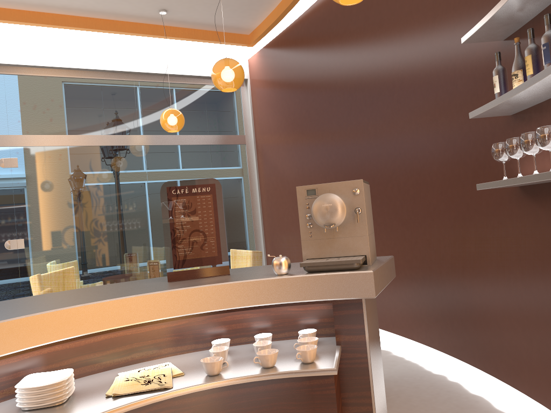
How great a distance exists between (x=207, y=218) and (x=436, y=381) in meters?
2.49

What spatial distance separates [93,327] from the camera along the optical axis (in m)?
1.56

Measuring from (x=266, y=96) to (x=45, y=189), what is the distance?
3.22 metres

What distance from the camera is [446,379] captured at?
140 inches

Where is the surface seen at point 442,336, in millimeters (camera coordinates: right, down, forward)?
(1362, 1064, 3891)

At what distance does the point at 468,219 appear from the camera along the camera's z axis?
134 inches

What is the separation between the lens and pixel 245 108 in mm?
7362

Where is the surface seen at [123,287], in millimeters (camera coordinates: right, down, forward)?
(-609, 325, 1912)

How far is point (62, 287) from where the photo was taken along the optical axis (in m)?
4.91

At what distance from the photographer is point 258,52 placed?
704 centimetres

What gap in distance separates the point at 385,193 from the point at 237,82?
1736 mm

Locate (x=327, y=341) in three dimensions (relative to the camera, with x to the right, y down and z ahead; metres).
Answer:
(0.21, 0.53, 1.86)

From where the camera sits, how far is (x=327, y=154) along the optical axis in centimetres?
559

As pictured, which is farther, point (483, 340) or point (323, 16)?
point (323, 16)

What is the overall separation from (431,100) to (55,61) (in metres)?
4.76

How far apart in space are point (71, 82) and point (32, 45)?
60 cm

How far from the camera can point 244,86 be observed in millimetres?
7383

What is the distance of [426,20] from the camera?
3723 mm

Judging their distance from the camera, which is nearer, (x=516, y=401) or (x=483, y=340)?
(x=516, y=401)

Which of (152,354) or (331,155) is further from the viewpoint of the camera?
(331,155)

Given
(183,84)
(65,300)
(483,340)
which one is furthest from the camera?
(183,84)

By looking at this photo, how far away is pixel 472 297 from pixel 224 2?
4.44m

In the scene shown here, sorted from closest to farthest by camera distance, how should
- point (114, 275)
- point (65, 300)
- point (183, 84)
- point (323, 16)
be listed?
1. point (65, 300)
2. point (323, 16)
3. point (114, 275)
4. point (183, 84)
